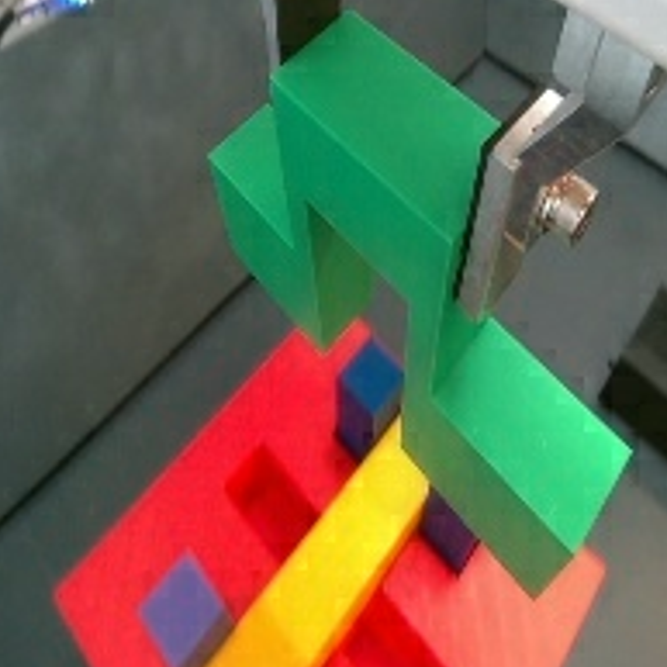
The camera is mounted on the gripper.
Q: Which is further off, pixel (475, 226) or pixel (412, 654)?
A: pixel (412, 654)
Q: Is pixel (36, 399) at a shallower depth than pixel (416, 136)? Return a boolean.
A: false
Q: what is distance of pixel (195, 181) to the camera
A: 17.8in
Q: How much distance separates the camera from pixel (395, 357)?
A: 17.7in
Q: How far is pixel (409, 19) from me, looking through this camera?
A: 22.1in
